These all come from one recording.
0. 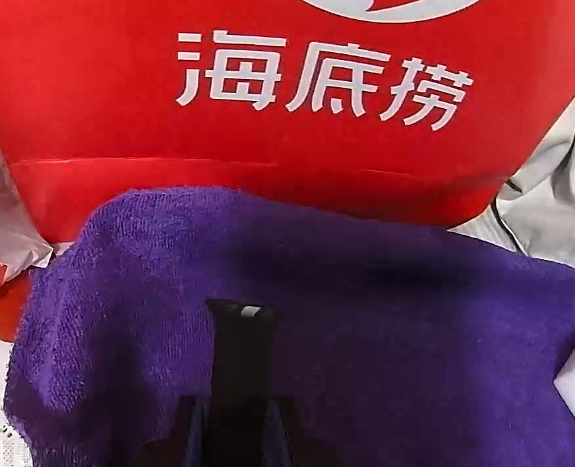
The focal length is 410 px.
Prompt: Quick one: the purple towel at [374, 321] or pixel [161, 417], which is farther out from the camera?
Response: The purple towel at [374, 321] is the more distant one.

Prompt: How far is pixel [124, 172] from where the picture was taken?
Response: 13.8 cm from the camera.

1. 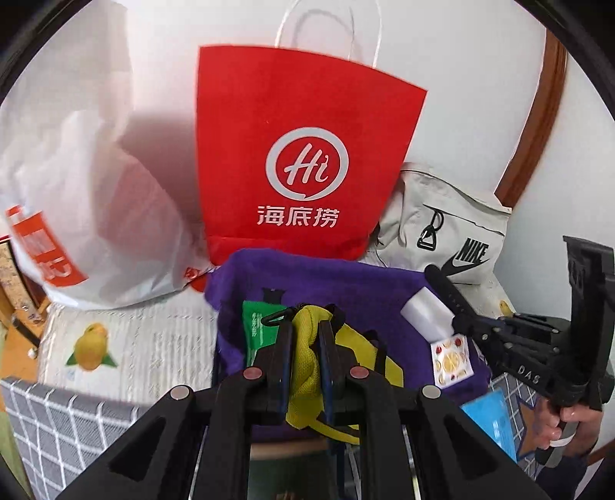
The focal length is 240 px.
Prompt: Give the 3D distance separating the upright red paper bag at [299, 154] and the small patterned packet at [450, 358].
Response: Approximately 30.4 cm.

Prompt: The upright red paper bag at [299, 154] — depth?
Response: It's about 21.4 cm away.

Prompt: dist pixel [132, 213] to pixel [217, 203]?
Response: About 9.8 cm, straight-line.

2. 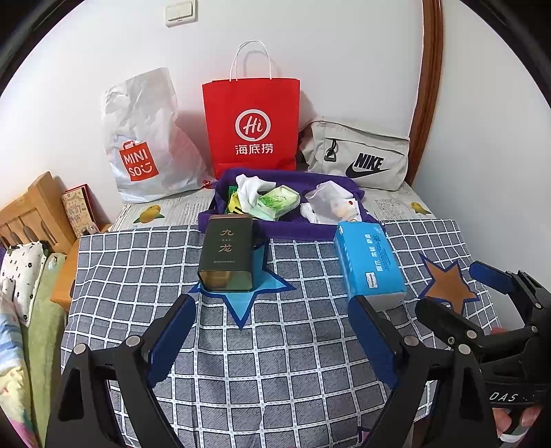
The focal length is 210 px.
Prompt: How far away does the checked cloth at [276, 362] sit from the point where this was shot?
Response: Approximately 25.3 cm.

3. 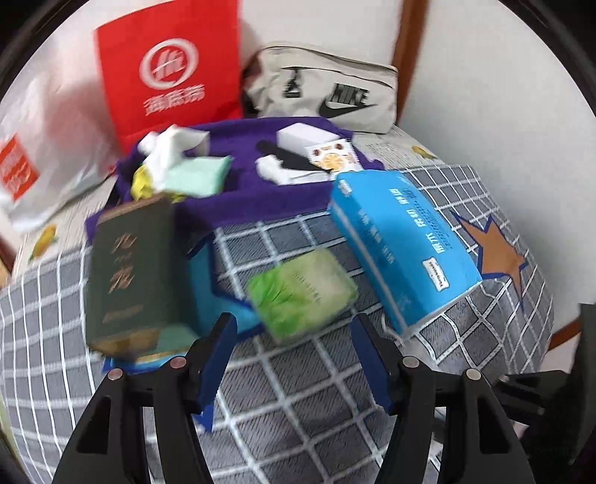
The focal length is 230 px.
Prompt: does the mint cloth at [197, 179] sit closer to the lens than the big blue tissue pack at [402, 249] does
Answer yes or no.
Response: No.

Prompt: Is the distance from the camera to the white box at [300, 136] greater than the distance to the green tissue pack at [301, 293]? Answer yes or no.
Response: Yes.

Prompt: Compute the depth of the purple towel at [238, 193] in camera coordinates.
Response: About 20.6 cm.

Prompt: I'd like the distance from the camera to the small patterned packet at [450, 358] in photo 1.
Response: The depth is 24.8 cm.

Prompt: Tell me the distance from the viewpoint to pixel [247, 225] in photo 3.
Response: Depth: 23.1 cm.

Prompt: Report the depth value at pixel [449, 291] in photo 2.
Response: About 31.2 cm from the camera.

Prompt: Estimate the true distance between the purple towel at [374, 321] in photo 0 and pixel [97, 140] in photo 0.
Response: About 13.2 cm.

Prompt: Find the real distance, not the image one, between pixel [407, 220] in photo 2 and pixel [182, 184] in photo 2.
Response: They're about 57.0 cm apart.

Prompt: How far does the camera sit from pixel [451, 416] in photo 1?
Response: 5.2 cm.

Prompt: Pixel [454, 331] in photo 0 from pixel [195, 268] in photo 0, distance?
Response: About 12.5 cm, straight-line.

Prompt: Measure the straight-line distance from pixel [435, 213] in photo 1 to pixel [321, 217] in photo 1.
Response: About 18.4 cm.

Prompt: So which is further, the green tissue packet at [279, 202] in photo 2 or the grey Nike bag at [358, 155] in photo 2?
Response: My answer is the grey Nike bag.

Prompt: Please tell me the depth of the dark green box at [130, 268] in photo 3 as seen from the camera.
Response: I'd say 12.3 cm.

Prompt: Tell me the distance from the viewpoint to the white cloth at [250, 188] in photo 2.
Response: The depth is 42.6 cm.

